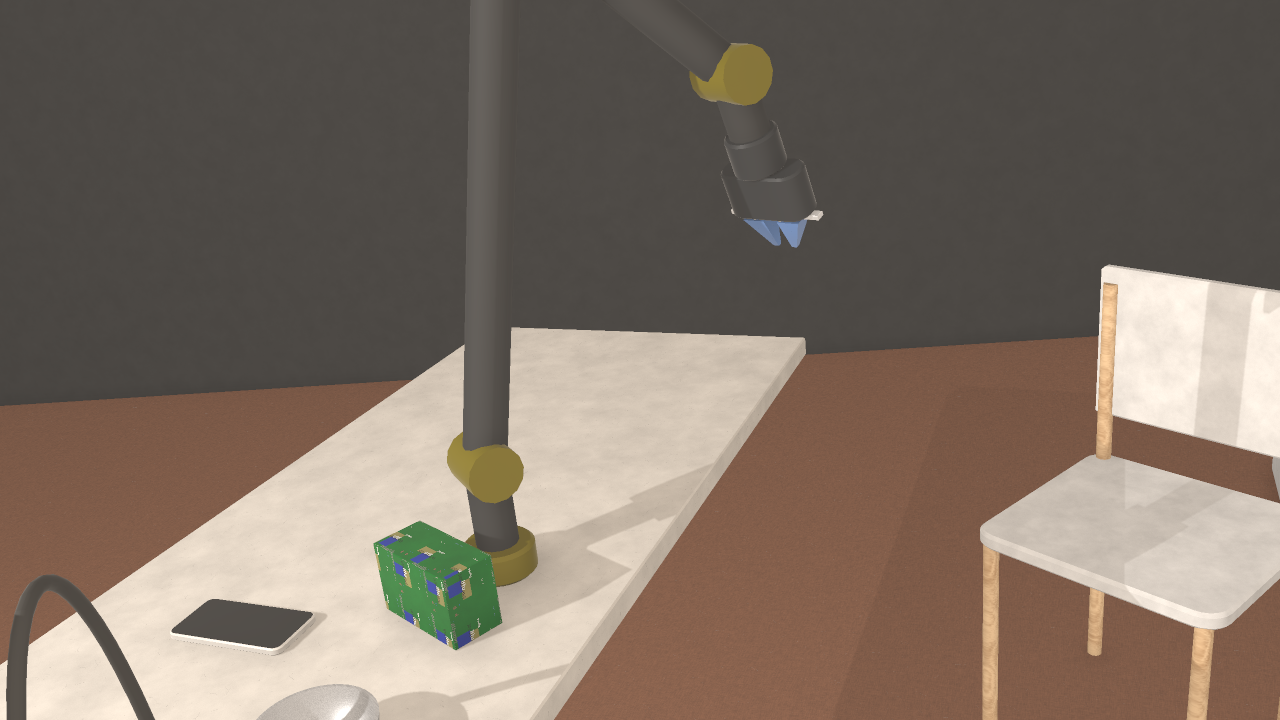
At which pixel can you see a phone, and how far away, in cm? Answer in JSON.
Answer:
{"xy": [243, 626], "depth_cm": 115.4}

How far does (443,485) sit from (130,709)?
1.556ft

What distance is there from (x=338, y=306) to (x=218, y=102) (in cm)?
84.9

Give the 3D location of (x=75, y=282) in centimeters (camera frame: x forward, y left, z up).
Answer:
(436.7, 219.2, 30.1)

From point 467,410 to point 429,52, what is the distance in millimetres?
3053

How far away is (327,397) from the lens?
430.0 centimetres

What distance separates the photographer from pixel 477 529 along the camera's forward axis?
3.899ft

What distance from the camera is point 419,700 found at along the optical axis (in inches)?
40.20

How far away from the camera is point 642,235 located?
13.443ft

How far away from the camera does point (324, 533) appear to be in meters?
1.345

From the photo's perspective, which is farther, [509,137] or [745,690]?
[745,690]

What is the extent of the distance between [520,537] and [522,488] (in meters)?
0.193

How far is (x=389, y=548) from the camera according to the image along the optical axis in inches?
44.48

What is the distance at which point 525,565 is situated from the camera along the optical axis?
119.3cm

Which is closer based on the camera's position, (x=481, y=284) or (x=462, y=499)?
(x=481, y=284)

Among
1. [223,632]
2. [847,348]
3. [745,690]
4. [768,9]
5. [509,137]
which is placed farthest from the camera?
[847,348]

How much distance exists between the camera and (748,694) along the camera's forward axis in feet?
7.795

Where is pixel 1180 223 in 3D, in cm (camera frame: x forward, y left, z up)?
(391.0, -187.9, 47.4)
